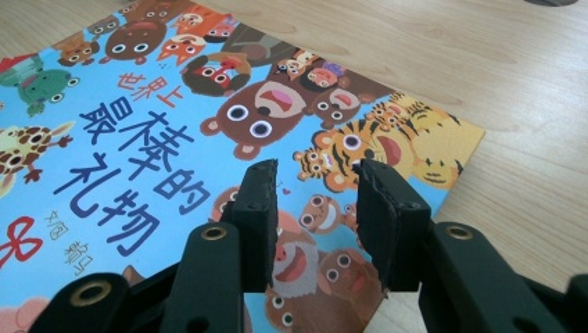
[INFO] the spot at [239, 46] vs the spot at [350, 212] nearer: the spot at [350, 212]
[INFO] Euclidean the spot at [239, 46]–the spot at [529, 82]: 7.4 inches
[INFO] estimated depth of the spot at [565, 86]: 7.4 inches
